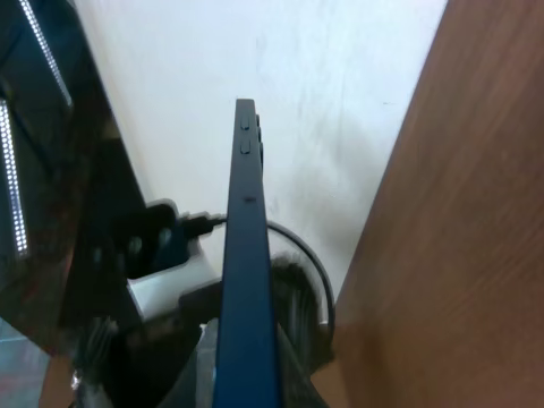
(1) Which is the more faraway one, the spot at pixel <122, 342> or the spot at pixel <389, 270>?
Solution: Comparing the spot at pixel <389, 270> and the spot at pixel <122, 342>, the more distant object is the spot at pixel <389, 270>.
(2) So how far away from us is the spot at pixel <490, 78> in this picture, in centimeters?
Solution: The spot at pixel <490, 78> is at a depth of 35 centimeters.
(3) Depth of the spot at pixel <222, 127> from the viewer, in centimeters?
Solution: Relative to the camera, the spot at pixel <222, 127> sits at a depth of 49 centimeters.
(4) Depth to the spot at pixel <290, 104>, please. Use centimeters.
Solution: The camera depth at the spot at pixel <290, 104> is 48 centimeters.
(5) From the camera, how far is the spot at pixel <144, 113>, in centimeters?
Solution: In this image, the depth of the spot at pixel <144, 113> is roughly 46 centimeters.
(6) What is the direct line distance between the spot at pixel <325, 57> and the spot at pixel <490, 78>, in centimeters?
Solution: The real-world distance between the spot at pixel <325, 57> and the spot at pixel <490, 78> is approximately 17 centimeters.
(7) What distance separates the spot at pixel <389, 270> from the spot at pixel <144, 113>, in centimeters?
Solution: Taking depth into account, the spot at pixel <389, 270> and the spot at pixel <144, 113> are 45 centimeters apart.
